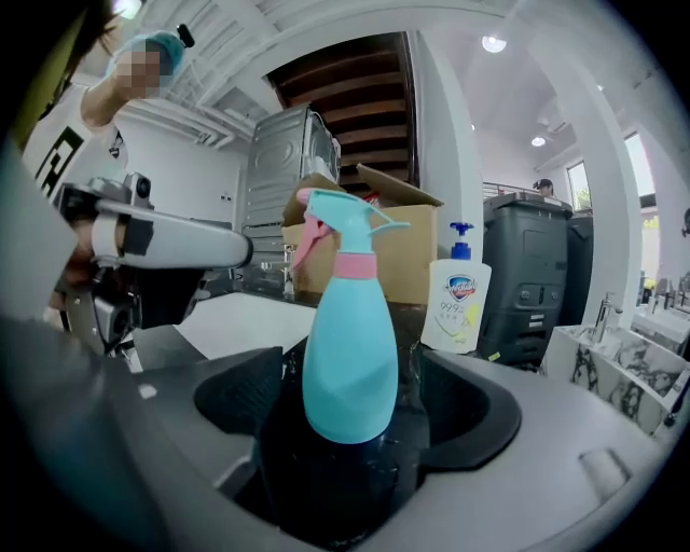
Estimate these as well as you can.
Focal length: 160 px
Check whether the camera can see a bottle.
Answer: Yes.
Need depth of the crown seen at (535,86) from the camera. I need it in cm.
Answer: I don't see the crown anywhere in the frame.
